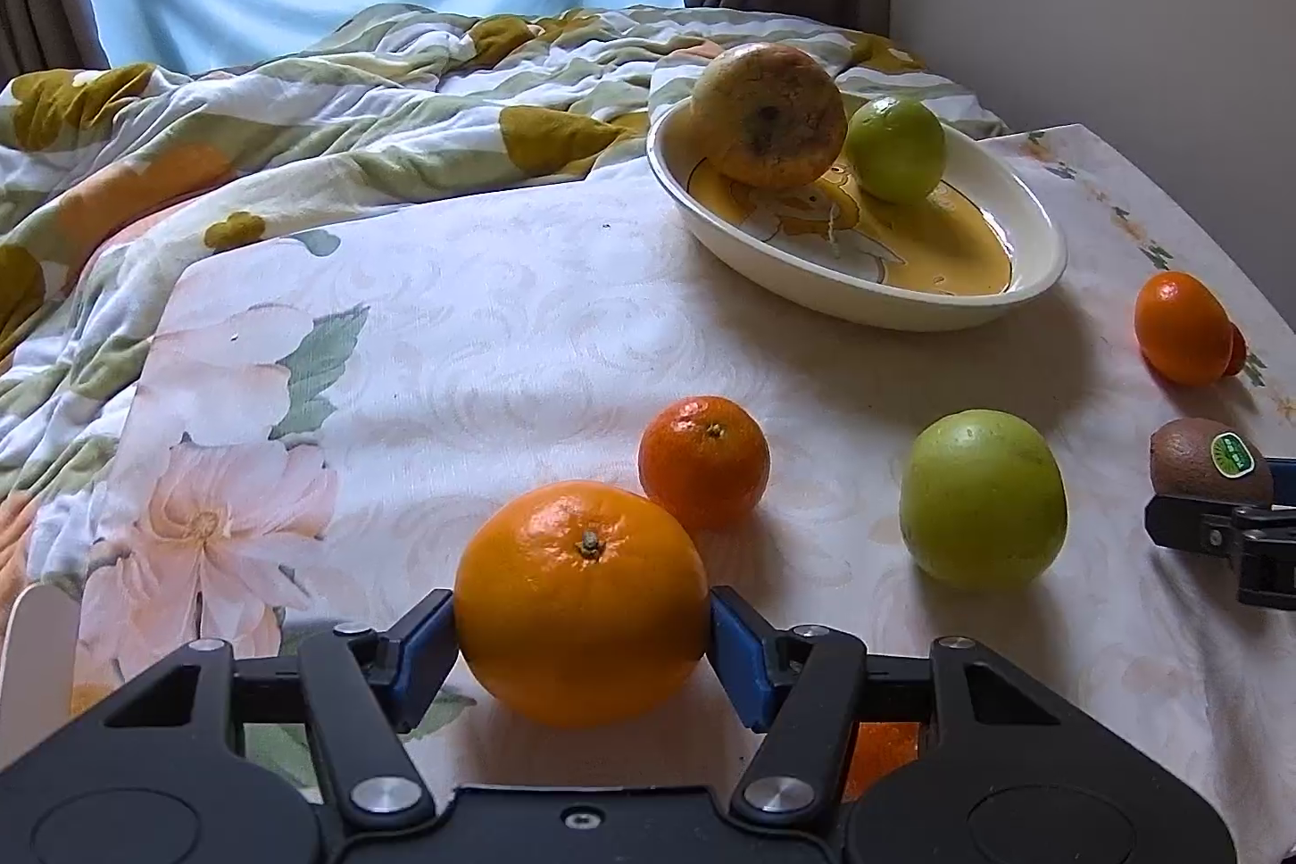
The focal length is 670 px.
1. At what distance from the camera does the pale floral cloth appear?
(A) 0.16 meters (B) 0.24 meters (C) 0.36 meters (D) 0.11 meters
(B)
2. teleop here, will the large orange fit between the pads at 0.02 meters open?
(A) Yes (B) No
(B)
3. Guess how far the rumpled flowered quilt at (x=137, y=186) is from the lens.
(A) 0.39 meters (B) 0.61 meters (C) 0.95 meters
(B)
